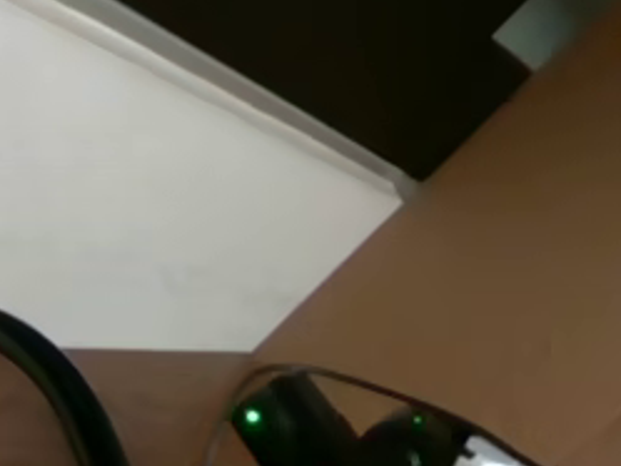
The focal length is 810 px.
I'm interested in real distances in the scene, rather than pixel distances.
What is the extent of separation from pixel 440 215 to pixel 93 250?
1.946 feet

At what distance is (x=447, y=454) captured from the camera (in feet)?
1.904

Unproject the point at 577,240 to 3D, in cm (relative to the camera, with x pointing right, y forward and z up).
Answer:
(34.5, 116.4, -1.0)

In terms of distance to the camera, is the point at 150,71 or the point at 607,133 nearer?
the point at 150,71

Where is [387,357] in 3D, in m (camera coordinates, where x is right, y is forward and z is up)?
(0.108, 1.263, -0.187)

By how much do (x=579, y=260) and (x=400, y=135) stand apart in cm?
30.7

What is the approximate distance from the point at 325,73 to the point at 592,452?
60.0 cm

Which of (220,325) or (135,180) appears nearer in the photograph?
(135,180)

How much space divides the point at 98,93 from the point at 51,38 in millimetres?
84

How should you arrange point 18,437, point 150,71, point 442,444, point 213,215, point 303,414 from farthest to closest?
point 213,215 → point 18,437 → point 150,71 → point 303,414 → point 442,444

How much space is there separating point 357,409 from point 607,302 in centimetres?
38.2

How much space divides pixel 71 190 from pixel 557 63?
0.754m

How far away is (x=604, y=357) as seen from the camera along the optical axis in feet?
3.727

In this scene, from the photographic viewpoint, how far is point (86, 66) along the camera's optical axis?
62.1 cm

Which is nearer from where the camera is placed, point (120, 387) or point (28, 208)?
point (28, 208)

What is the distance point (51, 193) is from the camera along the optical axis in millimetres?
709

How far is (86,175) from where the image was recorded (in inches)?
28.53

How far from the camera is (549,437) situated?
3.787ft

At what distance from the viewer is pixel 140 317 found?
3.328 feet

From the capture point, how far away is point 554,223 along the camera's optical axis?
1178 millimetres

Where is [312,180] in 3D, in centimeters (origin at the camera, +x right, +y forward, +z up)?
(-0.2, 103.5, 6.6)

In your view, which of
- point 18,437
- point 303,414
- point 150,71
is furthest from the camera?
point 18,437

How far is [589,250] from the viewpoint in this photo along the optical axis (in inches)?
45.53
